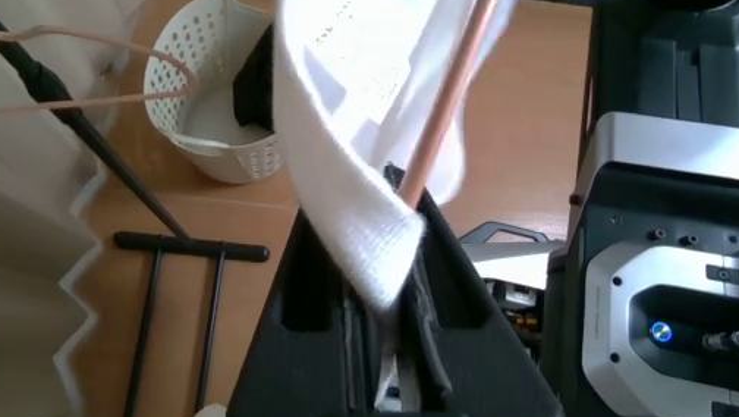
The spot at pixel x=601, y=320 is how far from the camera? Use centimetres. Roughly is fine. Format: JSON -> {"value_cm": 40}
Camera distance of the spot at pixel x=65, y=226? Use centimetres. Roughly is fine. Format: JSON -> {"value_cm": 106}
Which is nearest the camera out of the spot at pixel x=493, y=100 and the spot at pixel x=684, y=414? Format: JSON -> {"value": "spot at pixel x=684, y=414"}
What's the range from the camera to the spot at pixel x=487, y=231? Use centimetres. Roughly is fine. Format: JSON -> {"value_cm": 113}
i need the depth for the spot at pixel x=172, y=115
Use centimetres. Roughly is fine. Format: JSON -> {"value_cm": 120}
